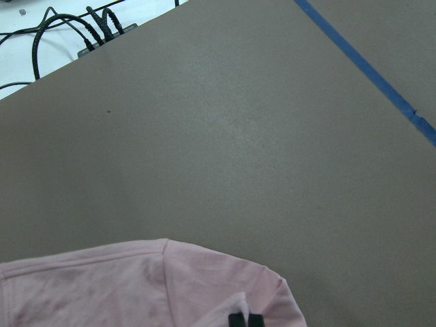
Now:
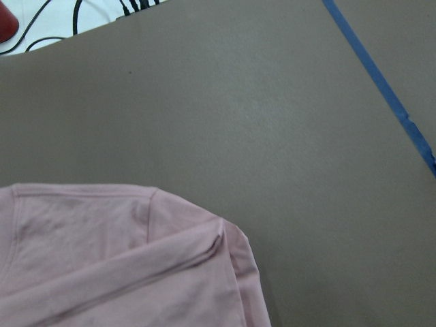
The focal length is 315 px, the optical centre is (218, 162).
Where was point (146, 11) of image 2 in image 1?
[113, 43]
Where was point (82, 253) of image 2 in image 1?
out of view
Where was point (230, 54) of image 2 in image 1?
[215, 75]
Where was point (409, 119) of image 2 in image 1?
[417, 114]
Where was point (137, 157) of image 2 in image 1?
[137, 207]
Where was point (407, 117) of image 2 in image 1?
[415, 113]
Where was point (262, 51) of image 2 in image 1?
[248, 66]
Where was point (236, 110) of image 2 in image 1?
[235, 134]
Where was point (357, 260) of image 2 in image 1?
[404, 278]
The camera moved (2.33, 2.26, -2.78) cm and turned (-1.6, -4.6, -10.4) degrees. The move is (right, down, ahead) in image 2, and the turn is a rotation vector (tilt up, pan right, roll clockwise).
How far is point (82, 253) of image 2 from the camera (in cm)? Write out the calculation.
Match in image 1: out of view, so can't triangulate
Depth: about 25.4 cm
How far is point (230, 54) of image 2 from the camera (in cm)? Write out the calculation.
Match in image 1: (215, 75)
Lens distortion: small
With the camera's turn undone = (215, 75) rotated by (1.6, 4.6, 10.4) degrees = (257, 68)
Shift in x = 257 - 230 = 27 px
Pixels from centre = 257 - 218 = 39 px
Depth = (focal length * move right - pixels from centre * move ahead) / shift = (315 * 2.33 - 39 * (-2.78)) / 27 = (733.95 - (-108.42)) / 27 = 842.37 / 27 = 31.2 cm
